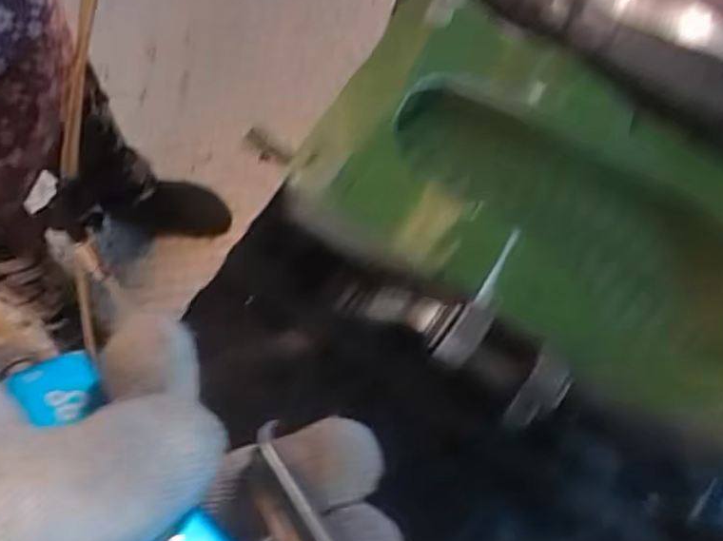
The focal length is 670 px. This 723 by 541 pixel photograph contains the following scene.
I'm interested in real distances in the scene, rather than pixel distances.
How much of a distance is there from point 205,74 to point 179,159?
211 millimetres

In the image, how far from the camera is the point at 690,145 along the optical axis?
49.7 centimetres

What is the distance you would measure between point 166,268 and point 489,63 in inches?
35.19

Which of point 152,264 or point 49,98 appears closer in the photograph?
point 49,98

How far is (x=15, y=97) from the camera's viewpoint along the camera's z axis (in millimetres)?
640

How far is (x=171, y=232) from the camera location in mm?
1282

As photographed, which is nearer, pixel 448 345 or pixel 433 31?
pixel 448 345

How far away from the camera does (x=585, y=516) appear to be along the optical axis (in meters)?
0.513

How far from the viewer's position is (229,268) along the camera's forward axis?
556 mm

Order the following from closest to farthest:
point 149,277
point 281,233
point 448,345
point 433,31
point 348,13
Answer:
point 448,345, point 433,31, point 281,233, point 149,277, point 348,13

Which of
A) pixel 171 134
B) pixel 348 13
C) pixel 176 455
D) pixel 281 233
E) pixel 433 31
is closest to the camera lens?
pixel 176 455

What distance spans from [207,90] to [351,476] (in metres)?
1.355

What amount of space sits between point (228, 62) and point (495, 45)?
109.8 centimetres

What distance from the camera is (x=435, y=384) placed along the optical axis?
0.415 m

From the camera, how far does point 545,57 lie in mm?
477

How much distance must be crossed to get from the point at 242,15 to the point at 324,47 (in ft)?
0.639

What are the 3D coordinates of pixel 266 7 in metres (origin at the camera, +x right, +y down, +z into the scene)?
(-0.221, -0.580, 1.547)

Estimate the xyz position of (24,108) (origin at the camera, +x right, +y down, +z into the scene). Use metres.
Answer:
(-0.339, -0.162, 0.648)

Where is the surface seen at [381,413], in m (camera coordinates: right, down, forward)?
(0.011, 0.094, 0.440)

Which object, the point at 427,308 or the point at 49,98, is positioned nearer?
the point at 427,308

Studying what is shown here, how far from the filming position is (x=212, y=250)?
4.126ft

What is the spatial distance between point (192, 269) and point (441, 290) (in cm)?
91.9

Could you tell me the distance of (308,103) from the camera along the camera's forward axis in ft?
4.849
